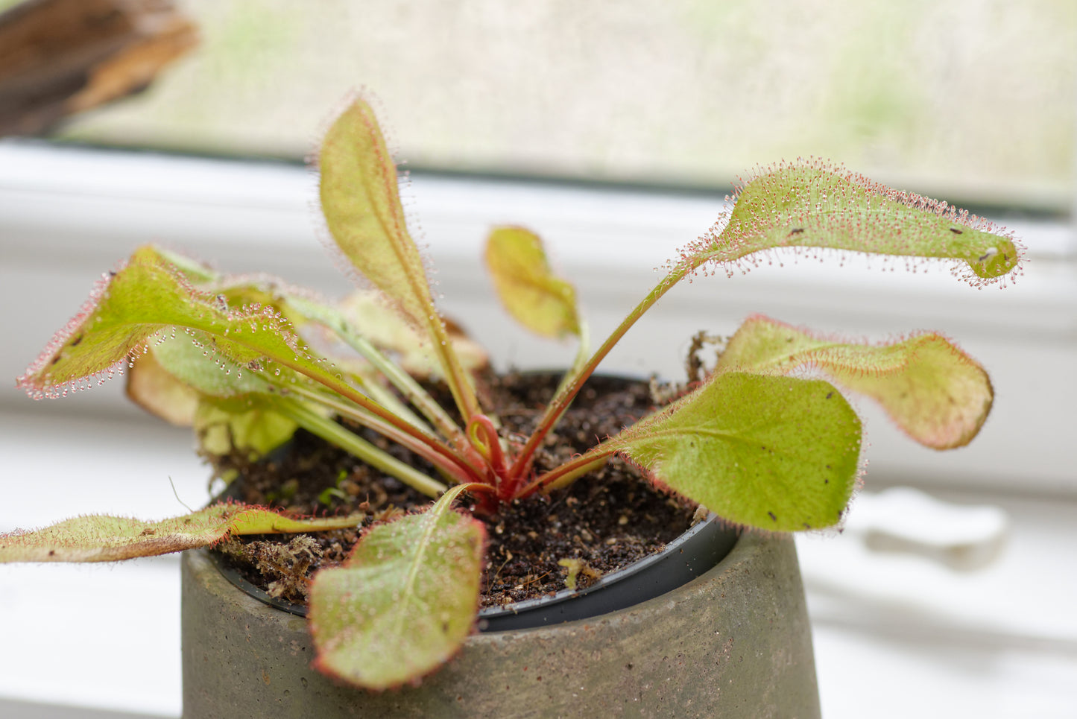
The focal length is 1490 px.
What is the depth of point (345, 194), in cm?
29.5
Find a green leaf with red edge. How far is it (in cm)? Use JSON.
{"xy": [157, 321], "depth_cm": 25.1}
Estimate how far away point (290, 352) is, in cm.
26.8
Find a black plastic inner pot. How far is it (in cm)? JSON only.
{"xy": [580, 600], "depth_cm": 25.0}
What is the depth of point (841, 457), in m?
0.24
